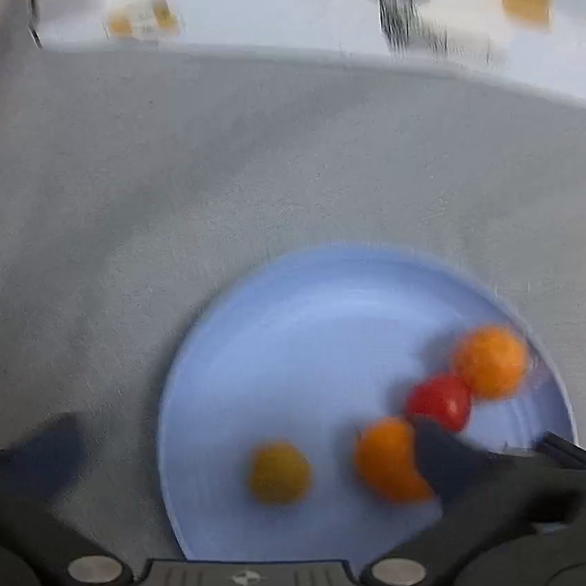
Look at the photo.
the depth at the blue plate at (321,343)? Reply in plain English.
Close to 245 millimeters.
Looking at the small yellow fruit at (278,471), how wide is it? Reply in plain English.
Best guess: 25 millimeters.
